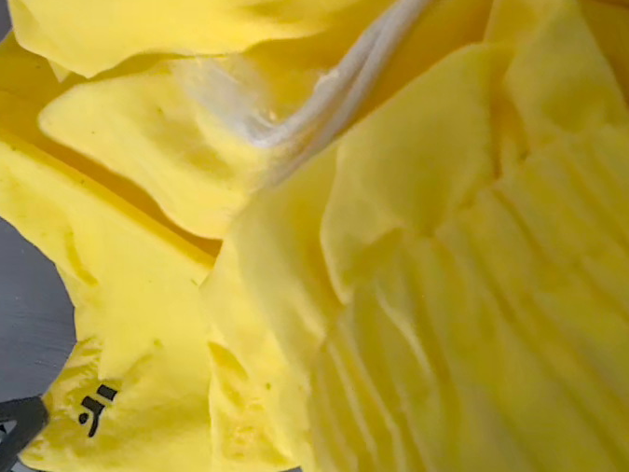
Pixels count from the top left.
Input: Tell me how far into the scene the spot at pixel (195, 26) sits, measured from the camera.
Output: 7.4 in.
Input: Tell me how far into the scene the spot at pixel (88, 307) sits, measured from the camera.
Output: 14.9 in.
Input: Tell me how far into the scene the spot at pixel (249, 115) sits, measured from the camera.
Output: 7.2 in.
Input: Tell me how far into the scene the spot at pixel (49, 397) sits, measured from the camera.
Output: 16.8 in.
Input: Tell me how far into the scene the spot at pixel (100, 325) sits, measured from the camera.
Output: 15.0 in.
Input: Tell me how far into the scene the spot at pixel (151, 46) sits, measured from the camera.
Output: 8.1 in.
